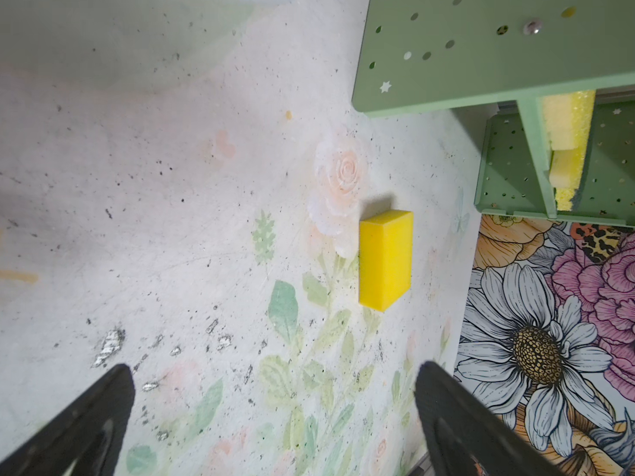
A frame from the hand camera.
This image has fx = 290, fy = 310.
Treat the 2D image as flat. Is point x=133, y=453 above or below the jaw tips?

Below

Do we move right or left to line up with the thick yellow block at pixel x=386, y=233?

Right

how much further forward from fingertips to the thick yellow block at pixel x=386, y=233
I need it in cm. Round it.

18 cm

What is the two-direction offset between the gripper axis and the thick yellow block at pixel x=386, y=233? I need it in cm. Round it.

11 cm to the right / 5 cm down

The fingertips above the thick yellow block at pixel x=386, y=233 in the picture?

No

